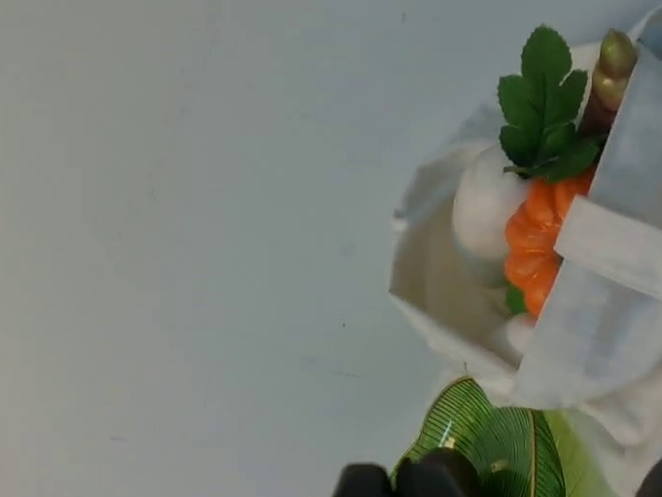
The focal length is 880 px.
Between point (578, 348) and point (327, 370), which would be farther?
point (327, 370)

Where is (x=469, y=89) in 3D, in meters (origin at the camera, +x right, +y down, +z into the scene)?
(0.082, -0.094, 0.529)

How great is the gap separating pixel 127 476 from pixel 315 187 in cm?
24.8

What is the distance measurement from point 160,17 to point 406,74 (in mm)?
142

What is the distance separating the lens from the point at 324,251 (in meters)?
0.56

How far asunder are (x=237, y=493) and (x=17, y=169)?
0.28 meters

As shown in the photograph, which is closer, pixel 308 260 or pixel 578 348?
pixel 578 348

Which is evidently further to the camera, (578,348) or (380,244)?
(380,244)

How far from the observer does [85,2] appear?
485 millimetres

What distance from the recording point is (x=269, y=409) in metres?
0.61

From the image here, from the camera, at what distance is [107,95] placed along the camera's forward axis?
1.666ft

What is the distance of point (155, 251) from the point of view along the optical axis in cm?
55.0

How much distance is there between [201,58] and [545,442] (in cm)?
28.8

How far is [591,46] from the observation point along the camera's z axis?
52.1 centimetres

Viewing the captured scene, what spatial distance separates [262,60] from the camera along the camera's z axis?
19.97 inches

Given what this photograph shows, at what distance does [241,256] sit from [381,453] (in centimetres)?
19.4

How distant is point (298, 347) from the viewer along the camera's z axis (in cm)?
59.1

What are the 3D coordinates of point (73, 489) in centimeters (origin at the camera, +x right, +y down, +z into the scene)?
(-18.1, 16.9, 61.5)

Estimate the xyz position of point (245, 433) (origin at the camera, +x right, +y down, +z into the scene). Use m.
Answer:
(-0.060, 0.129, 0.612)

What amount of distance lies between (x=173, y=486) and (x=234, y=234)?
7.84 inches

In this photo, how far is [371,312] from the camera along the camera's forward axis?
0.59 meters
